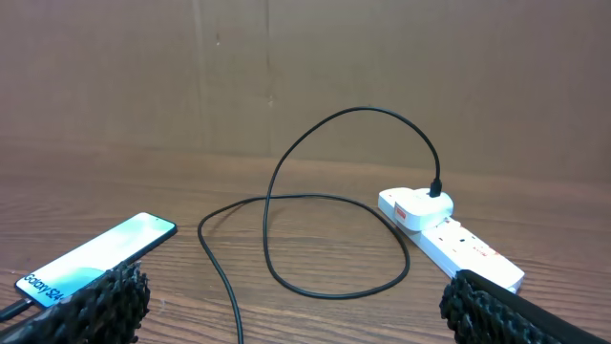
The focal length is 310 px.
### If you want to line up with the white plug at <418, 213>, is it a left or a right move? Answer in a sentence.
To bring the tool in line with the white plug at <418, 213>, nudge it right.

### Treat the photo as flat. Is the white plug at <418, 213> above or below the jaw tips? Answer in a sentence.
The white plug at <418, 213> appears above the jaw tips in the photo.

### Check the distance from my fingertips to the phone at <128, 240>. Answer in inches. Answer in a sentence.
Measured from the fingertips, the phone at <128, 240> is 14.6 in away.

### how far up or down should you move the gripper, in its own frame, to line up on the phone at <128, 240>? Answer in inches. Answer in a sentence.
The TCP, moving up or down in the gripper frame to center on the phone at <128, 240>, needs to go 6.7 in down.

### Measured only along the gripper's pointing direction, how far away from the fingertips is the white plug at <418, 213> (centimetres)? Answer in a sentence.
Measured along the approach axis, the fingertips are short of the white plug at <418, 213> by 24.5 cm.

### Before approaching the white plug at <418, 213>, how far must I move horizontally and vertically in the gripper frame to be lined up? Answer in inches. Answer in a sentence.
To line the gripper up with the white plug at <418, 213> in its own frame, it should move 5.4 in right and 5.1 in down.

